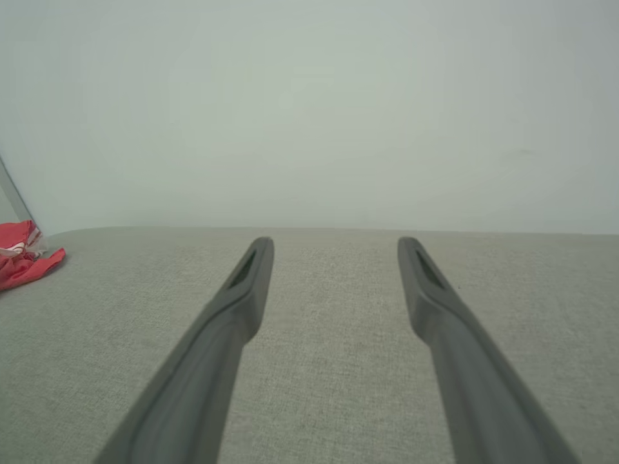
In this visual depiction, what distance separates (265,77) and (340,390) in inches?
20.70

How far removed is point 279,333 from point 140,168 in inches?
24.49

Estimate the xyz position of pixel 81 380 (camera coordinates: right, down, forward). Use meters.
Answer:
(-0.189, 0.124, 0.269)

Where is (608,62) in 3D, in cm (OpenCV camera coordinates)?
(43.5, -24.7, 40.6)

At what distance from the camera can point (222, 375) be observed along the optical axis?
0.070 meters

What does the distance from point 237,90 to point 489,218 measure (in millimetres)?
522

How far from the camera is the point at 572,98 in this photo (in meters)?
0.438

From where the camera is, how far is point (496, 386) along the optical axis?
2.31 inches

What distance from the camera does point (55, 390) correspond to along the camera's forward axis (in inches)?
10.40

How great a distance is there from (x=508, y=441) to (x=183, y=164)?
2.420 feet

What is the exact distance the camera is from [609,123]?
0.437 m

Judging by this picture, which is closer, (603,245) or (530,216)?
(603,245)

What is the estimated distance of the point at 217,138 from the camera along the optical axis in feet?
2.117

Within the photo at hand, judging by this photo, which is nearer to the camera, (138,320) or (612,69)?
(138,320)

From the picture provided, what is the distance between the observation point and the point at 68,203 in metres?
0.861

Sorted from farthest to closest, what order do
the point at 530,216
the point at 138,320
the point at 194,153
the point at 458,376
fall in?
the point at 194,153 > the point at 530,216 > the point at 138,320 > the point at 458,376

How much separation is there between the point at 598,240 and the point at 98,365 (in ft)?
1.863

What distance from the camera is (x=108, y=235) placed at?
58.2cm

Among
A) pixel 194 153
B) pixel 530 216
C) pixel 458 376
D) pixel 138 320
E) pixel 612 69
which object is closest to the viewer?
pixel 458 376

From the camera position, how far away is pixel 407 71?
19.37 inches

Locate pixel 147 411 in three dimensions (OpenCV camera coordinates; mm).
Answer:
(-30, 33, 59)

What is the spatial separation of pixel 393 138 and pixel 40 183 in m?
0.918
